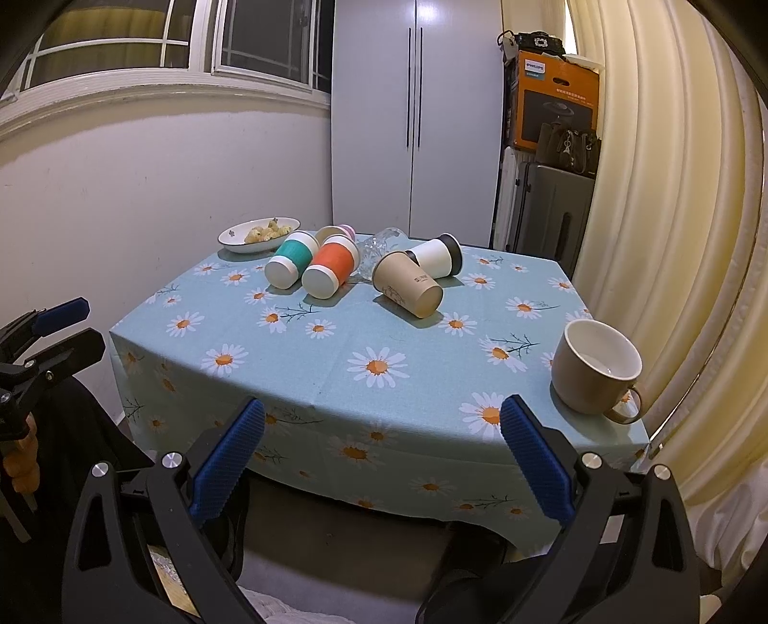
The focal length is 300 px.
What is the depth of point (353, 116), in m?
1.44
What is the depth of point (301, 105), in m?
1.20
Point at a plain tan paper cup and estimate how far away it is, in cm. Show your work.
Position in the image: (398, 276)
Endpoints: (379, 260), (435, 311)
Apparent size = sqrt((435 - 379)**2 + (311 - 260)**2) = 76 px
Actual size ~ 10.4 cm
Distance = focal length * actual size / apparent size = 300 * 10.4 / 76 = 41.1 cm
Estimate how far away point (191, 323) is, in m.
0.38
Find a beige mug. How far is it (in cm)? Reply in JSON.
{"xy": [590, 369], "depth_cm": 21.5}
